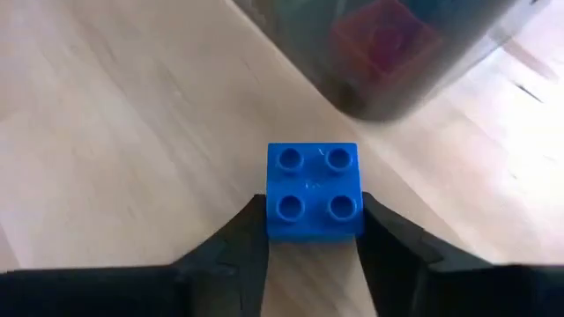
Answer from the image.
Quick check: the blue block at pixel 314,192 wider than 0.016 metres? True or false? True
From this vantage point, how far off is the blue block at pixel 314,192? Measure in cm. 9.3 centimetres
